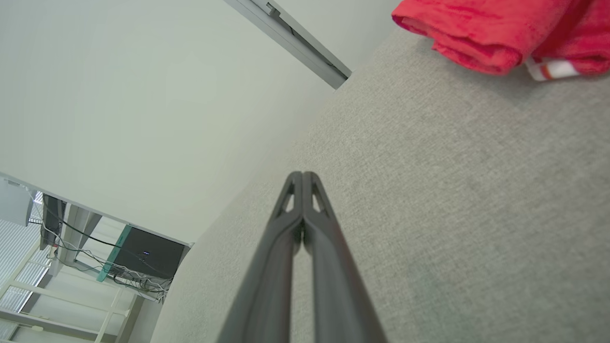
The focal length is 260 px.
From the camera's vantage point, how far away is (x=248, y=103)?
0.706 meters

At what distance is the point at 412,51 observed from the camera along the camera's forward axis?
0.834 feet

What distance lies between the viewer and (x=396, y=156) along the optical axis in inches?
7.77

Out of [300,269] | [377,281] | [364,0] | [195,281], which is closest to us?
[377,281]

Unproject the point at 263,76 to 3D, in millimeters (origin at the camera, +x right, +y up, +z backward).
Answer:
(-109, 249, -656)

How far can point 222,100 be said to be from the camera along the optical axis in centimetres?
70.0

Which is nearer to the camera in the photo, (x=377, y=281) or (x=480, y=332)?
(x=480, y=332)

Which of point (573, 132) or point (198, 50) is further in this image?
point (198, 50)

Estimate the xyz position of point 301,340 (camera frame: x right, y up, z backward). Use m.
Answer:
(-0.002, -0.126, -0.189)

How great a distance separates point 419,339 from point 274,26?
635 mm

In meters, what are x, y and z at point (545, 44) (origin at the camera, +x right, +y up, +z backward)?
(0.130, 0.068, -0.128)

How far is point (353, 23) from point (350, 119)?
407 mm

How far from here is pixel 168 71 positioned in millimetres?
646

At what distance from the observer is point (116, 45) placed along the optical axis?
0.604 meters

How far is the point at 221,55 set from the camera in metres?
0.621

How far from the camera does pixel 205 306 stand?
360 millimetres

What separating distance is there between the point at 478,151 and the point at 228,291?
1.019 ft

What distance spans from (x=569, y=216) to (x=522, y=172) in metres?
0.029

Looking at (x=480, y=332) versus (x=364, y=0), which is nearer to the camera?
(x=480, y=332)

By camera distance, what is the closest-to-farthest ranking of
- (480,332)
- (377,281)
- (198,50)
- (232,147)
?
(480,332)
(377,281)
(198,50)
(232,147)

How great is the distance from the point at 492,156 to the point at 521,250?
5.3 centimetres

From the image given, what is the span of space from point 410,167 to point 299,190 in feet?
0.402

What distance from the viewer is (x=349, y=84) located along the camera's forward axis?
0.348 m
